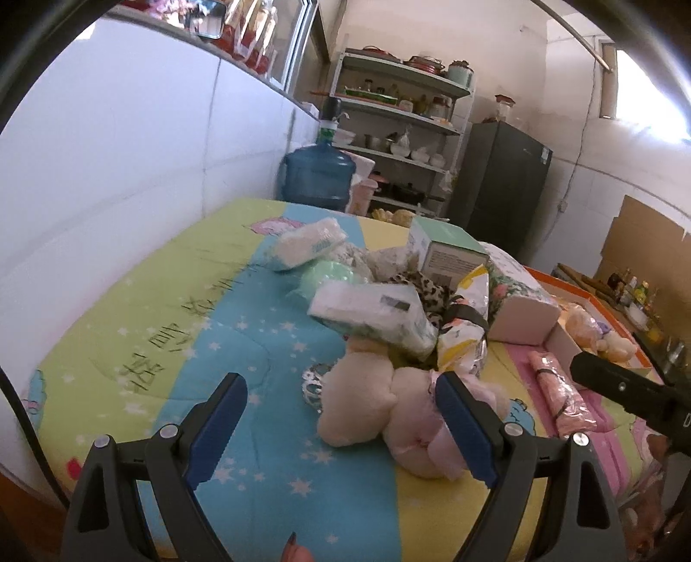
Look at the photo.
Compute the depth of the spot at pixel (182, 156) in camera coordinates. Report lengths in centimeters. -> Approximately 26.5 cm.
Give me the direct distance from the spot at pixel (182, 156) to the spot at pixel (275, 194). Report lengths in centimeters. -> It comes to 63.0 cm.
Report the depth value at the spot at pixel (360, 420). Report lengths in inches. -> I'd say 4.5 in.
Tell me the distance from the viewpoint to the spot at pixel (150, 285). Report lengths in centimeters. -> The spot at pixel (150, 285) sits about 19.7 cm away.
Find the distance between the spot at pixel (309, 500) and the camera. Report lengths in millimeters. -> Roughly 94 mm.
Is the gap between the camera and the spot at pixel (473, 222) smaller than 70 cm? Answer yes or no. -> No
